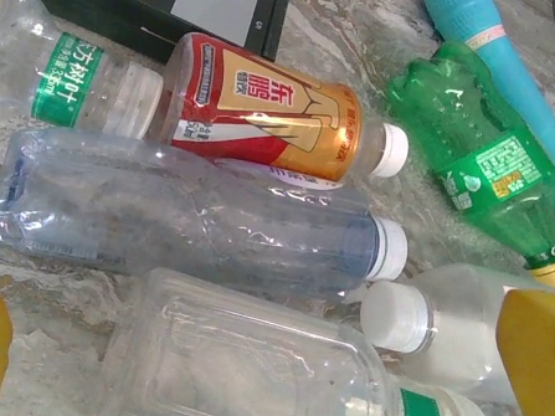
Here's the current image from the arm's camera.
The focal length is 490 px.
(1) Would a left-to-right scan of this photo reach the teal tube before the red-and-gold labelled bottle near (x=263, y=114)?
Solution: No.
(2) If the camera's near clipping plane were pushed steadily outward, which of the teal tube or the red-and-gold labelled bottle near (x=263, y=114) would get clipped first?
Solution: The red-and-gold labelled bottle.
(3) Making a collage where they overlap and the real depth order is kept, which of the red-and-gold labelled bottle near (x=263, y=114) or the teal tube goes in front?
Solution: The red-and-gold labelled bottle.
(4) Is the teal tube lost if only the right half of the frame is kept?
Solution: No.
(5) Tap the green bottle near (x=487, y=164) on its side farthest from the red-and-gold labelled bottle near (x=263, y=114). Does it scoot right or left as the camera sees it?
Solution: Left.
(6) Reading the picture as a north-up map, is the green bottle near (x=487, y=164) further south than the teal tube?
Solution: Yes.
